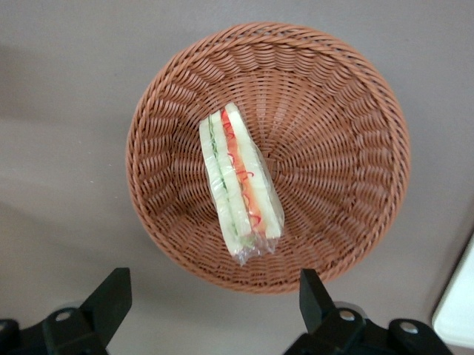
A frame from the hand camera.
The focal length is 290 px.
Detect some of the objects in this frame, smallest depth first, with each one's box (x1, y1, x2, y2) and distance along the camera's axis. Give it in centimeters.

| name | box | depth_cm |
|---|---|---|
| wrapped sandwich | [199, 103, 284, 265] | 24.8 |
| brown wicker basket | [126, 23, 410, 294] | 32.2 |
| white plastic object | [433, 235, 474, 348] | 40.0 |

